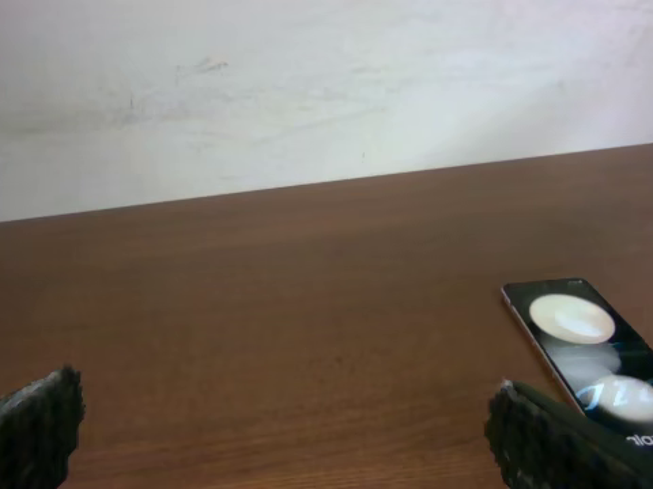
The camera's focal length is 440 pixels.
Q1. Which direction, left or right, aligns the end effector with the phone? Tell me briefly.
A1. Relative to the gripper, the phone is on the right.

Q2. 71 millimetres forward along the gripper axis — would that still leave it short of the phone?
A2. yes

